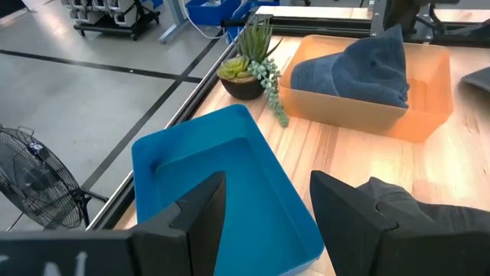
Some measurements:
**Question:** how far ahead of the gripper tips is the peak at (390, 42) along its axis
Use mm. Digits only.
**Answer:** 348

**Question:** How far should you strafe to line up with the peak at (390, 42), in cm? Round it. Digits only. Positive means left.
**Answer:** -23

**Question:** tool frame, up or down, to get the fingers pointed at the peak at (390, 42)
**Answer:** up

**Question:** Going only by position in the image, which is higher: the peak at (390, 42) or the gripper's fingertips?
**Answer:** the peak at (390, 42)

